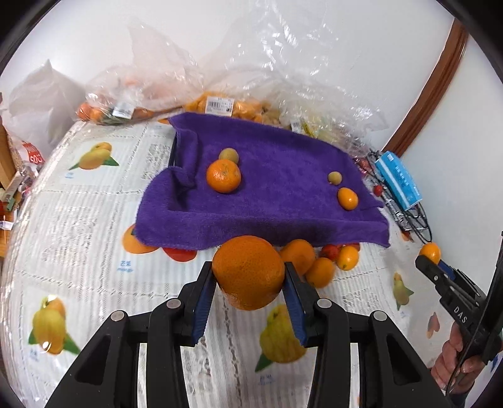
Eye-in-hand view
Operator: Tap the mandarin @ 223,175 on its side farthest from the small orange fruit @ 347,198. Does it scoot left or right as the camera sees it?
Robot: right
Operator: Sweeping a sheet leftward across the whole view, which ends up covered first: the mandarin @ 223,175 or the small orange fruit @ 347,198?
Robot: the small orange fruit
